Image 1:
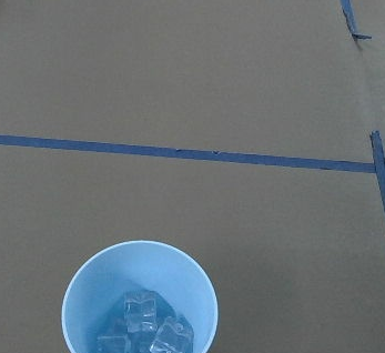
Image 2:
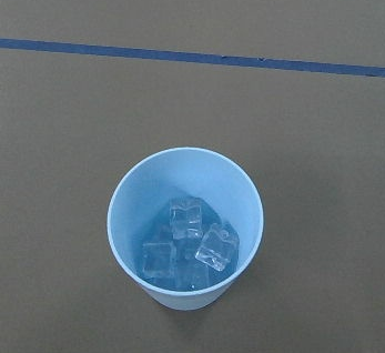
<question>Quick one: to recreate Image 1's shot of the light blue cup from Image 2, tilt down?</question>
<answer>no</answer>
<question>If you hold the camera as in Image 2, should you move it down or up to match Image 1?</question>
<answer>up</answer>
